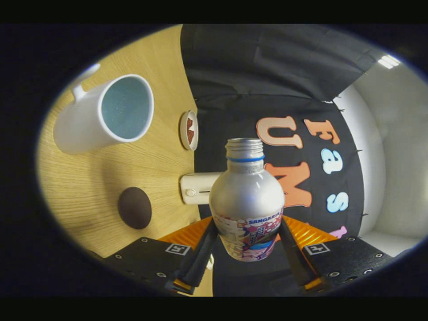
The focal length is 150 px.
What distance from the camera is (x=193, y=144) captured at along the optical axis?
678 millimetres

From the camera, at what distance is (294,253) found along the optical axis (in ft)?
0.228

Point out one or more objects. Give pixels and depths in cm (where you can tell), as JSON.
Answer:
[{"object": "tilted wooden table", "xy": [102, 205]}, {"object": "white cup", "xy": [104, 114]}, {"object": "bottle", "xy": [247, 209], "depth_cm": 9.5}, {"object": "dark round coaster", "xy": [134, 208], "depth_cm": 22.3}, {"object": "small round dish", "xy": [188, 130]}]

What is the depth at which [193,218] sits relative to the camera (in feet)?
2.056

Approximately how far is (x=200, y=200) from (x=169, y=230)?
17.6 cm

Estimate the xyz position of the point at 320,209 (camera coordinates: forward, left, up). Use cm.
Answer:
(68.1, -64.6, -35.3)

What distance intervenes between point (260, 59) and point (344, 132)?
86.2 centimetres

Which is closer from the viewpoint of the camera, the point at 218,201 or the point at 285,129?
the point at 218,201

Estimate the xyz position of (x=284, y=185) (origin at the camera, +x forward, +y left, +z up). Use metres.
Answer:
(0.748, -0.400, -0.165)

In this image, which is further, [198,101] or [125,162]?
[198,101]

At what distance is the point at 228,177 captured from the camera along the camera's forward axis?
0.110 meters

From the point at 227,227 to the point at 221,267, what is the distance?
0.907 m

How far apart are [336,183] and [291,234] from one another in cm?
95.9

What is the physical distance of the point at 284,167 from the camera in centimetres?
76.9

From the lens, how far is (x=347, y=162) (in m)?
0.712

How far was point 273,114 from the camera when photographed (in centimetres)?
83.9

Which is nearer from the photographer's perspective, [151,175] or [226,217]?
[226,217]

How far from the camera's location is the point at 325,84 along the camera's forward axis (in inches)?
25.72
